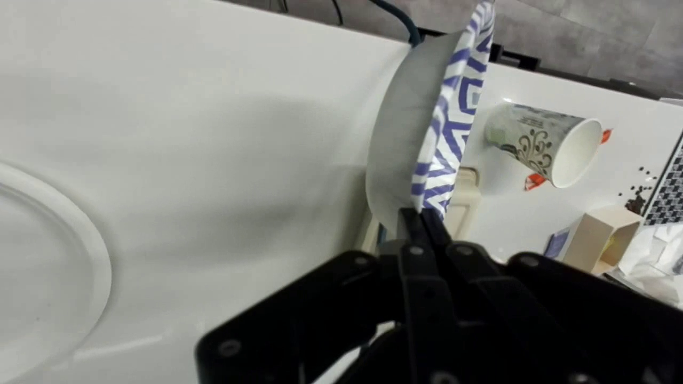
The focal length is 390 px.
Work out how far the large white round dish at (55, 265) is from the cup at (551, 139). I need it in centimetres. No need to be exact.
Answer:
50
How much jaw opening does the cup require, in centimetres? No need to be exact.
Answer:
7
